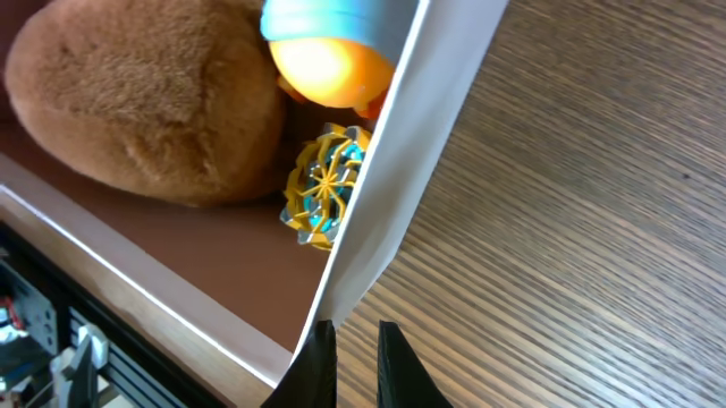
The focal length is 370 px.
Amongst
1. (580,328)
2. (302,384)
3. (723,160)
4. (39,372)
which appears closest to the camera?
(302,384)

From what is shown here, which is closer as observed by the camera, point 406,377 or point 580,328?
point 406,377

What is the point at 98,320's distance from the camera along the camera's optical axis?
1.005 feet

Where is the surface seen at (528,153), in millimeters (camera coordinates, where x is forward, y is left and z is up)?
(142, -65, 19)

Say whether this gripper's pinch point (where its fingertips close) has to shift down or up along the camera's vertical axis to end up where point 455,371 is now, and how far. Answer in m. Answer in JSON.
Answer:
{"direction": "down", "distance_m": 0.051}

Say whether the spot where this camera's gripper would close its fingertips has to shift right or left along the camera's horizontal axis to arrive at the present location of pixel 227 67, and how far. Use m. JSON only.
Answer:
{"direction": "left", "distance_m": 0.048}

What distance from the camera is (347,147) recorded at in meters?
0.157

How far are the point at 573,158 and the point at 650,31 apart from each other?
1.77 inches

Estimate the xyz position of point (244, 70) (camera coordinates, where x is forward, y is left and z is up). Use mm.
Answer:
(137, 43, 49)

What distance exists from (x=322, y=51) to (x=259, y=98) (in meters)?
0.035

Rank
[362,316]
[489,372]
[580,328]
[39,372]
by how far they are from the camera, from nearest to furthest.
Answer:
[580,328] < [489,372] < [362,316] < [39,372]

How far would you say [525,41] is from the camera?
131 mm

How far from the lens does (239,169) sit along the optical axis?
5.93 inches

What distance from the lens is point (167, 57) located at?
0.431ft

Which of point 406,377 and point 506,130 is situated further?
point 506,130

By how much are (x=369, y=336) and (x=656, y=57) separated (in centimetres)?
17.3

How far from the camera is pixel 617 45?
121mm

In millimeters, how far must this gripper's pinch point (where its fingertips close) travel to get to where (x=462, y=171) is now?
88

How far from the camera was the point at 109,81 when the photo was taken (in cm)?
13.2

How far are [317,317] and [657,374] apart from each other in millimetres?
142

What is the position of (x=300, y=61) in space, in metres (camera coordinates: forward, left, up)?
(0.126, 0.020, 0.048)

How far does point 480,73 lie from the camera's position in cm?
14.0

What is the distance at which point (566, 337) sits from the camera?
0.157 meters

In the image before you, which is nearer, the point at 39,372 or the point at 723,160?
the point at 723,160

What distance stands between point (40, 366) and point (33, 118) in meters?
0.335

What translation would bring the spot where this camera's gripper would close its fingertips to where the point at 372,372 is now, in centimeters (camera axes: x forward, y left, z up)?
(11.5, -0.8, -6.2)

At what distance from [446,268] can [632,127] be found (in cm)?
9.0
